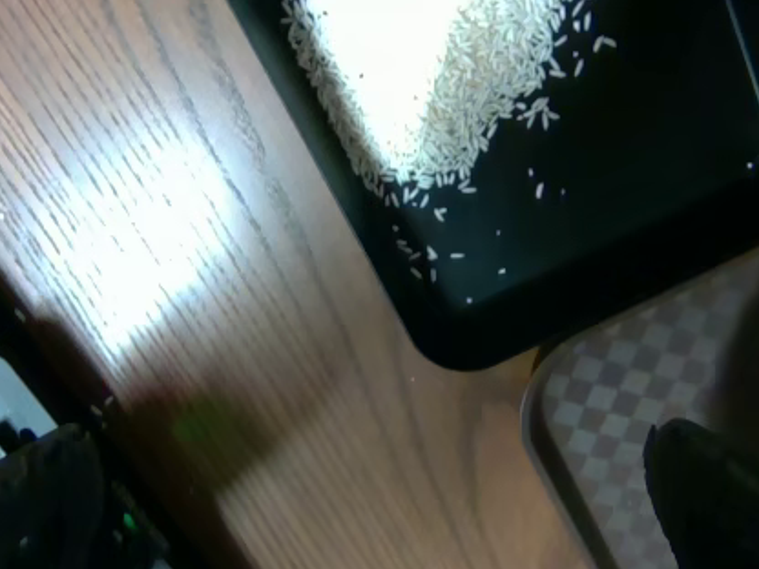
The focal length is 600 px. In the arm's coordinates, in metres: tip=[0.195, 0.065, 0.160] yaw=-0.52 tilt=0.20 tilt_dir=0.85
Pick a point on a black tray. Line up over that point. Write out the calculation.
Black tray: pixel (703, 146)
Spot straight below the gripper: (353, 234)
Offset right in the picture ≈ 0.150 m
Offset up in the picture ≈ 0.035 m
Picture right, in the arm's axes = (cos(yaw), sin(yaw)) = (cos(-0.52), sin(-0.52)) = (0.868, -0.497)
Picture up, in the arm's axes = (-sin(yaw), cos(yaw)) = (0.497, 0.868)
Move = offset right · picture right + offset up · picture up = 0.150 · (0.868, -0.497) + 0.035 · (0.497, 0.868) = (0.148, -0.044) m
Goal = tip + move = (0.195, 0.065) + (0.148, -0.044) = (0.343, 0.021) m
Length of the move = √(0.148² + (-0.044)²) = 0.154 m
Lined up before moving (within 0.02 m)? 0.154 ≥ 0.02, so no
